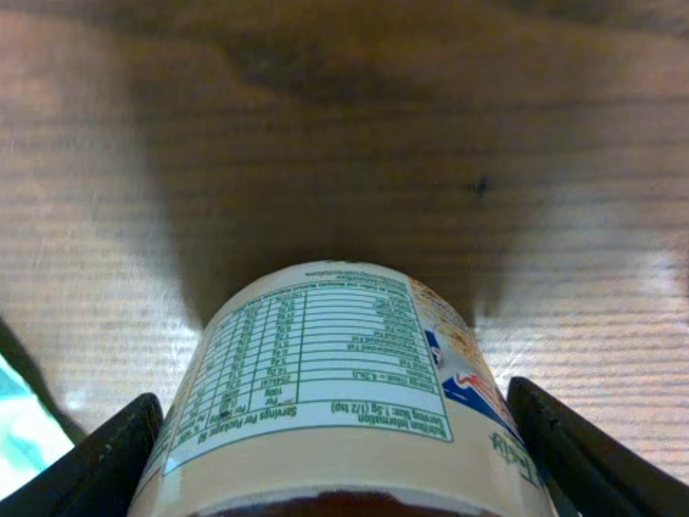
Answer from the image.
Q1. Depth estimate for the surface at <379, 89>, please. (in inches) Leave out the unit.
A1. 3.4

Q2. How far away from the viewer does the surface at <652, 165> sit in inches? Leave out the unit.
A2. 3.6

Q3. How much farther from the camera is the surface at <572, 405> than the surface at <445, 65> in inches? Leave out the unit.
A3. 1.5

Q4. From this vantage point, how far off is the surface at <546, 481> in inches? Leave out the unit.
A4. 2.6

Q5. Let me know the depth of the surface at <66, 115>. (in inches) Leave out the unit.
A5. 3.4

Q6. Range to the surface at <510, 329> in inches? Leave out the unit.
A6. 4.3

